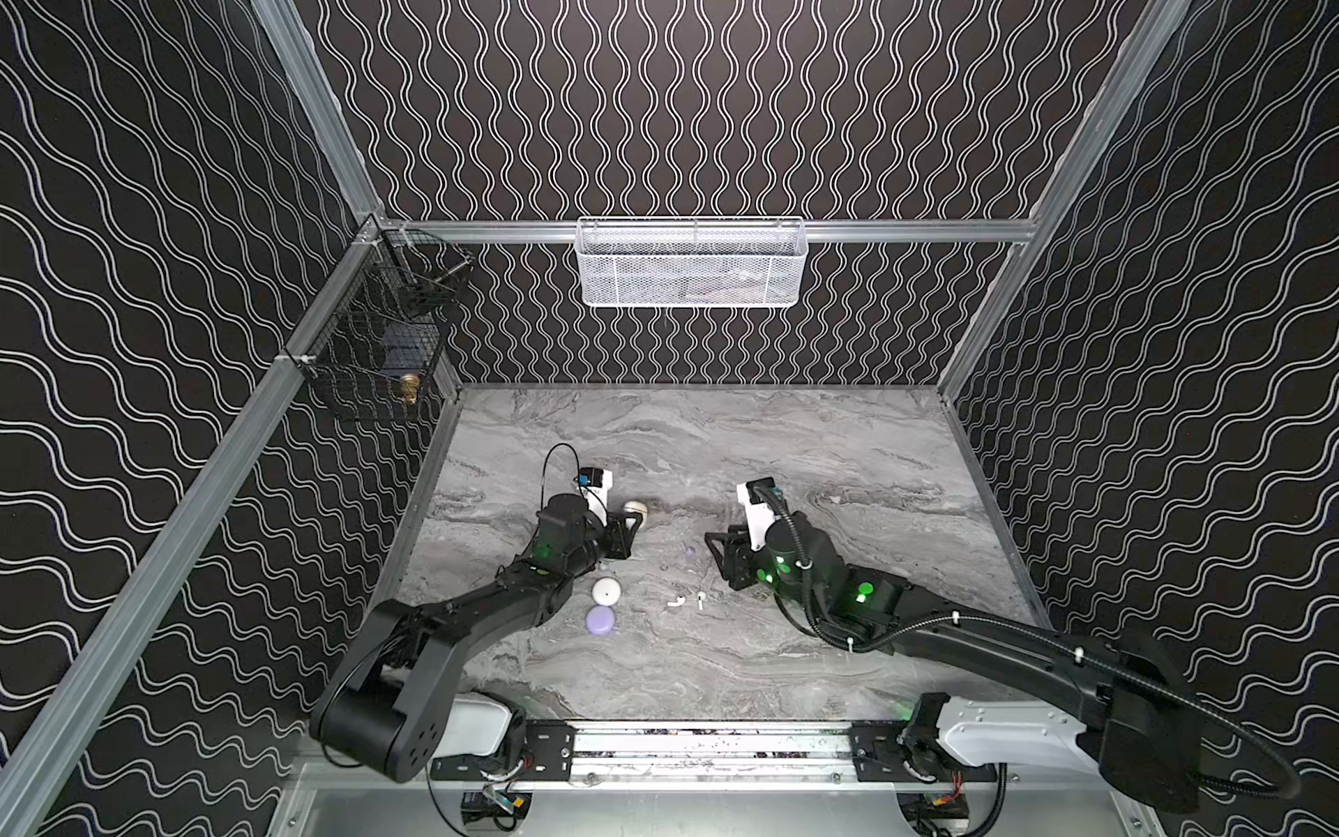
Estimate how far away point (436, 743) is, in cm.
46.7
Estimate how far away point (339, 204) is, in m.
0.869
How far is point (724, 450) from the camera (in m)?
1.118
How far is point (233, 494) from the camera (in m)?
0.604
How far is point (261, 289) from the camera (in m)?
0.689
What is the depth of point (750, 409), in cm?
119.3
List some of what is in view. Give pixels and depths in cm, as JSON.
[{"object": "white wire mesh basket", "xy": [734, 268], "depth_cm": 96.7}, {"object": "aluminium base rail", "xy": [602, 755], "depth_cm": 77.3}, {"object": "purple round earbud case", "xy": [601, 619], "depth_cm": 87.4}, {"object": "black wire basket", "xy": [373, 340], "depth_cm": 95.2}]
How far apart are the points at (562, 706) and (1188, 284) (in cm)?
103.9
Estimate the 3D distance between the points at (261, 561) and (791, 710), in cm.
78.2
